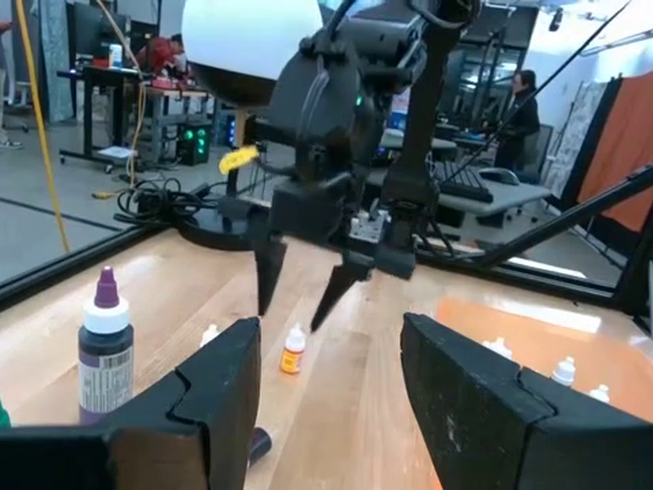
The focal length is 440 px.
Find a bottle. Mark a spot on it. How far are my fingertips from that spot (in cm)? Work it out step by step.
Where the fingertips would meet: pixel (327, 327), depth ≈ 11.0 cm
Bottle: pixel (106, 335), depth ≈ 27.7 cm
Forward = object depth - fingertip depth = 27.7 - 11.0 = 16.7 cm
Right of the fingertips ≈ -12.4 cm
Down from the fingertips ≈ 3.5 cm
Straight-line distance = √(forward² + right² + down²) = √(16.7² + (-12.4)² + 3.5²) = 21.1 cm
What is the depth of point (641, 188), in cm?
63.0
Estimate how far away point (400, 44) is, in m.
0.355
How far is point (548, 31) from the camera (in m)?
4.195
